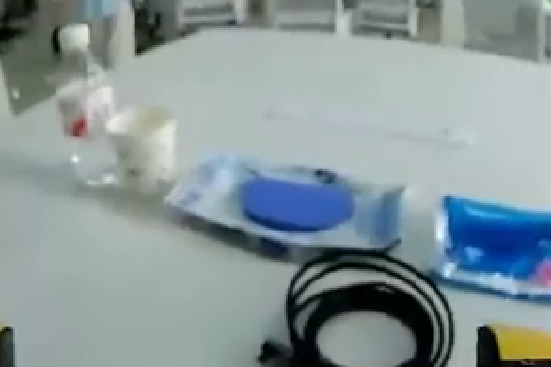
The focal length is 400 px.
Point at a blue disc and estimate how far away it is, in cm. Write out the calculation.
Position in the image: (279, 204)
Edges: (242, 200), (352, 212)
Size in the image = sqrt((352 - 242)^2 + (212 - 200)^2) = 111 px
Actual size: about 10.1 cm
Distance = focal length * actual size / size in the image = 400 * 10.1 / 111 = 36.4 cm
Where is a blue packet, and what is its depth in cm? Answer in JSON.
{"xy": [508, 251], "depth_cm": 27.3}
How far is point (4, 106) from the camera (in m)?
1.883
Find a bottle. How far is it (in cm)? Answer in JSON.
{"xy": [87, 91], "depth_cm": 38.2}
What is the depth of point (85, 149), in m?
0.516
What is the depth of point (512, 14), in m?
1.447
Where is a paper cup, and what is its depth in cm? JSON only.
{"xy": [153, 155], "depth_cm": 37.5}
